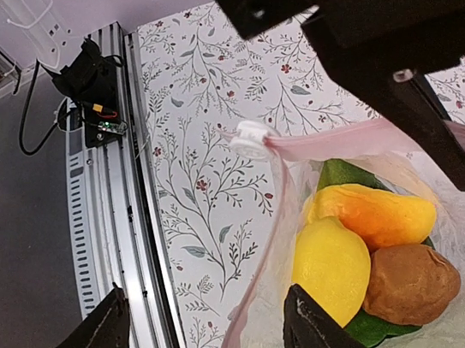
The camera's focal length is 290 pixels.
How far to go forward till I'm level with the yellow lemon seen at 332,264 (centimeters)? 5.1 cm
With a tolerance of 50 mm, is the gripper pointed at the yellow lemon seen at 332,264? no
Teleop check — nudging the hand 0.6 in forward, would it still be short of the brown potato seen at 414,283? yes
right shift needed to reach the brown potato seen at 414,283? yes
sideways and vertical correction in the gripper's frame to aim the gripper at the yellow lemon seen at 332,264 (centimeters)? right: 8.0 cm, down: 4.4 cm
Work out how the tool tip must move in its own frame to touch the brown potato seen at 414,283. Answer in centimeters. right: 13.9 cm, down: 5.2 cm, forward: 2.9 cm
